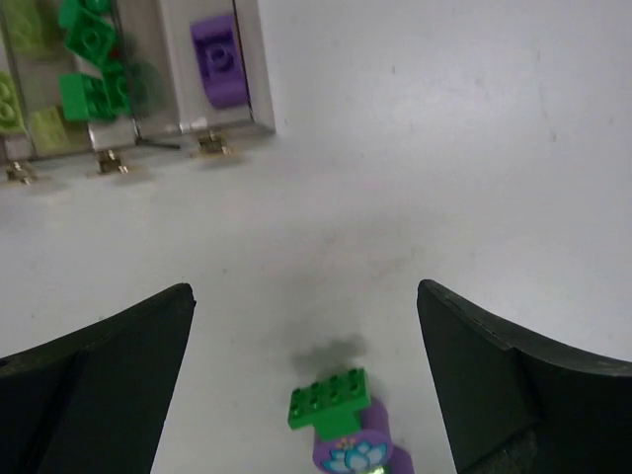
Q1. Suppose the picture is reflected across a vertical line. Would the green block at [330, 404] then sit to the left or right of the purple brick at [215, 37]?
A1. Left

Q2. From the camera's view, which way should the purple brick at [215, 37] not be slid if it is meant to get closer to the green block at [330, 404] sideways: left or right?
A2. Left

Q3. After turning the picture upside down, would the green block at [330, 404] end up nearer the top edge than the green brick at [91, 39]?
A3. Yes

